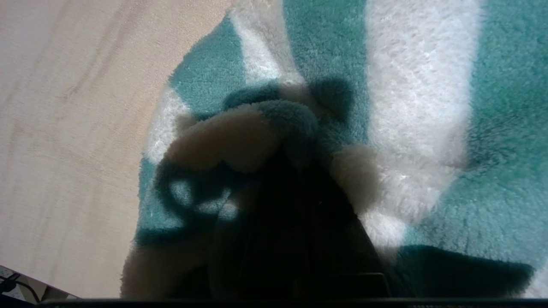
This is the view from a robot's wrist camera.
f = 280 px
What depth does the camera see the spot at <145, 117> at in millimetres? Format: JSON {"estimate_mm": 135}
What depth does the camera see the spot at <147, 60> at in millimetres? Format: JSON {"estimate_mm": 131}
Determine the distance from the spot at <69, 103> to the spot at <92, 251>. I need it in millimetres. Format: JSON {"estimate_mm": 76}
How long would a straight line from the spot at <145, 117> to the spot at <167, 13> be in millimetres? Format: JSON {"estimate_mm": 50}
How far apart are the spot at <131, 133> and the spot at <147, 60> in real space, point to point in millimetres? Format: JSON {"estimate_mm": 36}
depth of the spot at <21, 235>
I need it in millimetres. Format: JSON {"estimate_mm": 139}
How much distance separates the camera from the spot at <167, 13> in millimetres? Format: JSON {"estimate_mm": 129}
